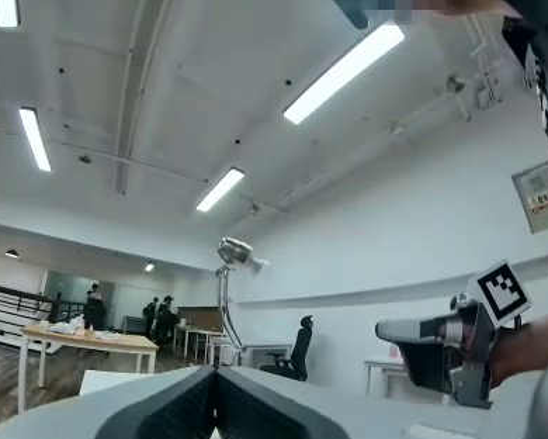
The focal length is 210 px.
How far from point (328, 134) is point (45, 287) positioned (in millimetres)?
6161

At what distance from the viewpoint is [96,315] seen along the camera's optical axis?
8.661ft

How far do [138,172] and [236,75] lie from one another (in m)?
2.36

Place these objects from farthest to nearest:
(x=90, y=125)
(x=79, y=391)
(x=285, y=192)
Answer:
(x=285, y=192) > (x=90, y=125) > (x=79, y=391)

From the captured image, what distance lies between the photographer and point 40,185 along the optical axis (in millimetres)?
2486

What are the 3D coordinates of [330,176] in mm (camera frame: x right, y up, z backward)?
(833, 626, -3221)

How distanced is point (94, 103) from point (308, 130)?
2851mm

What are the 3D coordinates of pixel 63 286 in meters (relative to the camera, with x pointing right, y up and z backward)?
(-4.612, -1.336, -3.035)

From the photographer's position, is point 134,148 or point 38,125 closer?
point 38,125

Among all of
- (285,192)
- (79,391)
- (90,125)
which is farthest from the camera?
(285,192)

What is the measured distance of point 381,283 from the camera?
2360 millimetres

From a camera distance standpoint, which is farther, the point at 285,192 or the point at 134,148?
the point at 285,192

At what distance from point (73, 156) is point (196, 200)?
2.48m

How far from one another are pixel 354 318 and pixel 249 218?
8.915ft

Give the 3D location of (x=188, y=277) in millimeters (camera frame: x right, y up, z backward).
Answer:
(-2245, -1547, -5190)

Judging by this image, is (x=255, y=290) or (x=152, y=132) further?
(x=255, y=290)

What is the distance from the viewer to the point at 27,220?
2.16m

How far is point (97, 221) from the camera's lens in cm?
308.9

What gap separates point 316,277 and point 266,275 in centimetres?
115.4

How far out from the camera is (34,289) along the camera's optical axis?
255.0 centimetres

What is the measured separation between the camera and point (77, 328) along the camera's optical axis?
44.78 inches

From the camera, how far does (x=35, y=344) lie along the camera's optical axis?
1750mm

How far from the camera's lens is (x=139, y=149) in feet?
9.27
